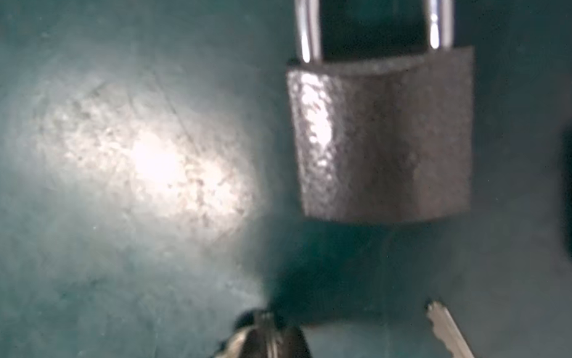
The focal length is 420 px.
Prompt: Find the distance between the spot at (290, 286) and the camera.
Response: about 10.5 centimetres

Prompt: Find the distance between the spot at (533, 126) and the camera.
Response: about 8.0 centimetres

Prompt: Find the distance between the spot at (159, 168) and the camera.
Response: about 9.6 centimetres

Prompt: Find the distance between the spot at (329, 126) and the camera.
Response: about 7.4 centimetres

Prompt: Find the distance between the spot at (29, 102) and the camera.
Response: about 9.4 centimetres

